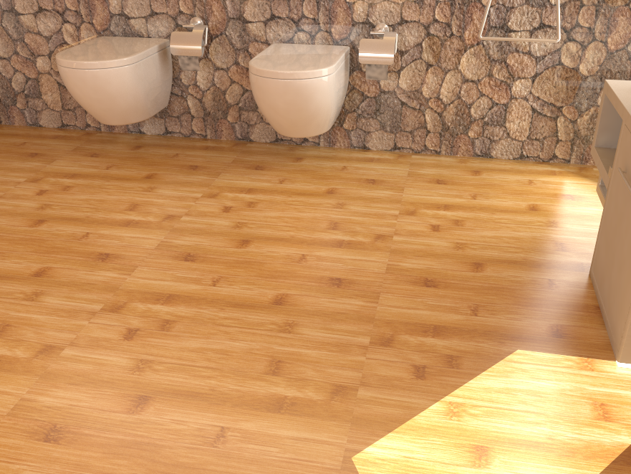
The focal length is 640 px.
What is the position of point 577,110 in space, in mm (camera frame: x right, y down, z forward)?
(1170, -566, 2803)

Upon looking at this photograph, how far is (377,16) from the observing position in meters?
2.80

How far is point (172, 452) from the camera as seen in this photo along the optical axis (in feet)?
4.82

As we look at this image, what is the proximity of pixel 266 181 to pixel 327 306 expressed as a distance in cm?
100

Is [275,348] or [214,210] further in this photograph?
[214,210]

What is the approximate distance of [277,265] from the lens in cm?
218

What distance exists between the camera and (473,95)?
9.42 feet

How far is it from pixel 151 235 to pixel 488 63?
1631 mm

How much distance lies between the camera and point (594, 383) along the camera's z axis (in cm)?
165

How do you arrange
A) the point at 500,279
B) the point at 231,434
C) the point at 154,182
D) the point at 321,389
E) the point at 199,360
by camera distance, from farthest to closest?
the point at 154,182 → the point at 500,279 → the point at 199,360 → the point at 321,389 → the point at 231,434

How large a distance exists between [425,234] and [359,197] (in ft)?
1.31

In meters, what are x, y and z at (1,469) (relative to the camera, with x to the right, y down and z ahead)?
(-0.70, 0.51, 1.43)

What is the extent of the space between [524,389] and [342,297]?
624 millimetres

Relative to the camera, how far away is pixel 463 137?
117 inches

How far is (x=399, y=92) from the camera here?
2.94 meters

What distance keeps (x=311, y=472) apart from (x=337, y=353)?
41 centimetres

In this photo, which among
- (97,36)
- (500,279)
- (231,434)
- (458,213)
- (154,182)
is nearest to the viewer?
(231,434)

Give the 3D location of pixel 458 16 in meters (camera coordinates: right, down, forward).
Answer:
(0.62, -0.96, 2.72)

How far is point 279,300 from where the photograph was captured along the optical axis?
1997mm

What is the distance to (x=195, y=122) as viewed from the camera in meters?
3.24

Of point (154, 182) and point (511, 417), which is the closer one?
point (511, 417)

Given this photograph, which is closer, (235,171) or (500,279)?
(500,279)

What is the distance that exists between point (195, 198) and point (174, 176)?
0.87 feet
